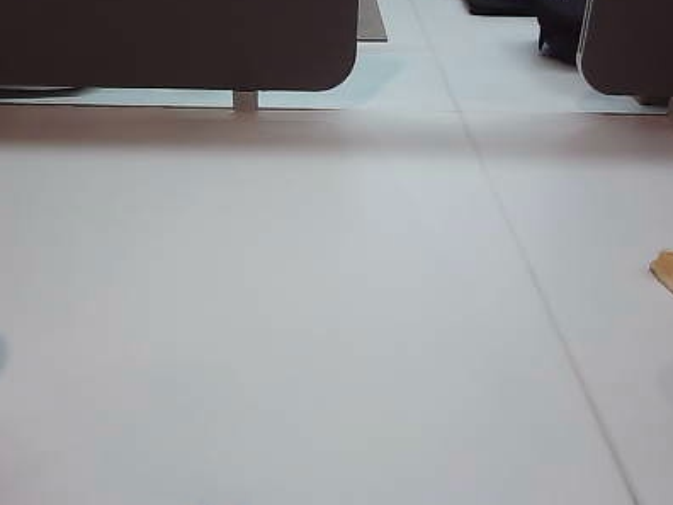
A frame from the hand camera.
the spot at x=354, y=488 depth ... 12.4 in
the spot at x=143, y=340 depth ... 15.6 in
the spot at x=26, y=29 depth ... 26.6 in
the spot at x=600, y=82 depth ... 27.8 in
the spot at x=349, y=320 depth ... 16.6 in
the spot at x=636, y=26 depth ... 26.7 in
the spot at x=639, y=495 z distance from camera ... 12.6 in
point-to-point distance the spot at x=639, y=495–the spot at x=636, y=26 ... 18.9 in
